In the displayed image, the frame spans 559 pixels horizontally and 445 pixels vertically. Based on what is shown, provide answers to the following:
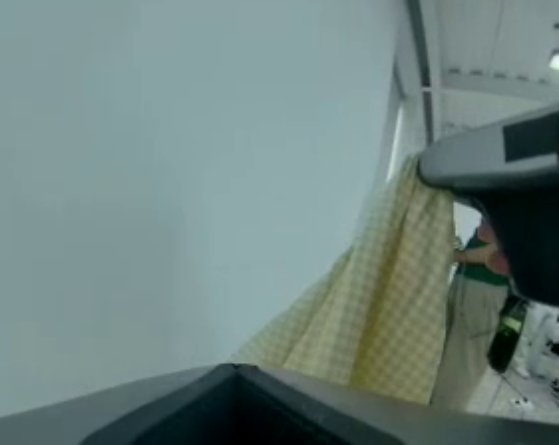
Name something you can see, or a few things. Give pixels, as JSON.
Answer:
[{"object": "cloth", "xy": [380, 314]}]

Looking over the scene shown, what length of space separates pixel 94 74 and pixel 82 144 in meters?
0.09

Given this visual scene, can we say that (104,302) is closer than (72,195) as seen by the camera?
No

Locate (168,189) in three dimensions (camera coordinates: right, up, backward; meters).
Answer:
(-0.167, 0.051, -0.432)

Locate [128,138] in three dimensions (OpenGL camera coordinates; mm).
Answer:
(-195, 112, -352)

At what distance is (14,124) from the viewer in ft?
0.74

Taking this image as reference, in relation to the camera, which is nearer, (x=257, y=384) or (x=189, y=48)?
(x=257, y=384)

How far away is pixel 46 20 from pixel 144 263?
34.6 cm

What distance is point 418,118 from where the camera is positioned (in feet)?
11.79

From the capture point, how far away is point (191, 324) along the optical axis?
556mm

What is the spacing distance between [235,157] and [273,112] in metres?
0.16

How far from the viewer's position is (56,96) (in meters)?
0.26

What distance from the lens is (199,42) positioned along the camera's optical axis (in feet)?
1.37

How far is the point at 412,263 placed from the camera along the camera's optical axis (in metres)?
0.17

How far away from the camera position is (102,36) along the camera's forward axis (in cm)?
28.3

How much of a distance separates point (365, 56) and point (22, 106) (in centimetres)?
123.4

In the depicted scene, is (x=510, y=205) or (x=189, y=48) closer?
(x=510, y=205)

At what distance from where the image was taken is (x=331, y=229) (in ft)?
3.92
